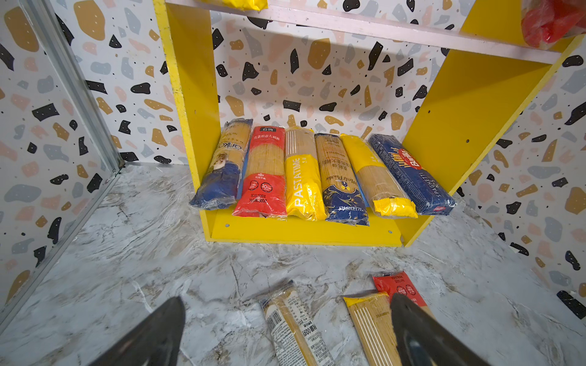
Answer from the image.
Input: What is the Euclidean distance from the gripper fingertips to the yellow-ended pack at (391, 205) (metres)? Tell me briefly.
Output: 0.342 m away.
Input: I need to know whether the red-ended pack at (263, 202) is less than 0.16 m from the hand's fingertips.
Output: no
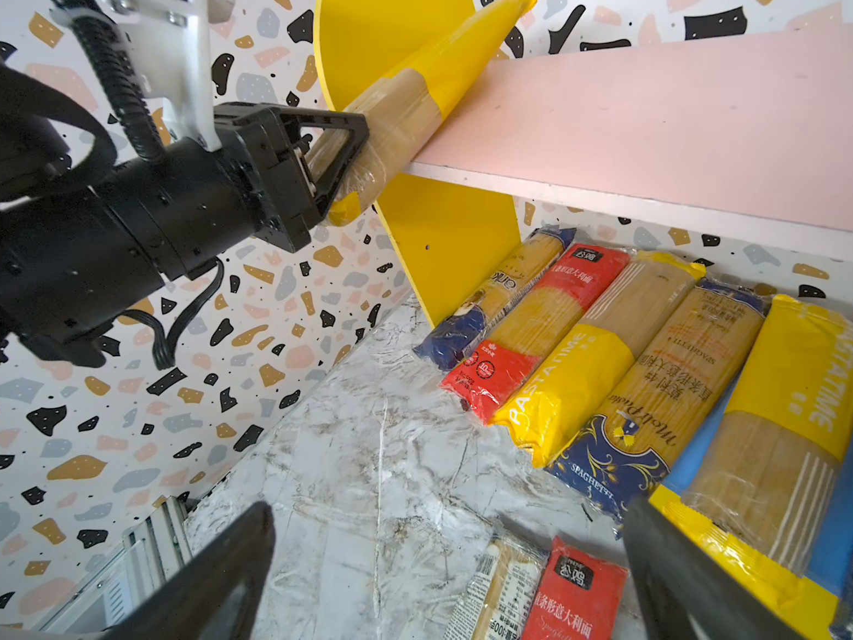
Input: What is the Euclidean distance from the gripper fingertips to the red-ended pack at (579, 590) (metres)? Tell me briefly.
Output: 0.387 m away.
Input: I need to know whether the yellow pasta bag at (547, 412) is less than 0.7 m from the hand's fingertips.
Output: yes
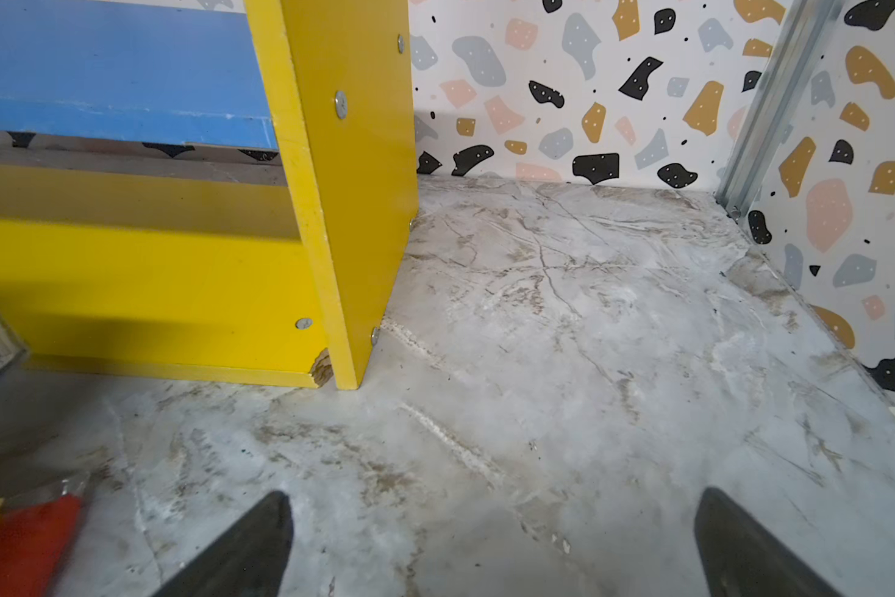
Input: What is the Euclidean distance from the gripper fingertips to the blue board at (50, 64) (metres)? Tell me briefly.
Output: 0.242 m away.
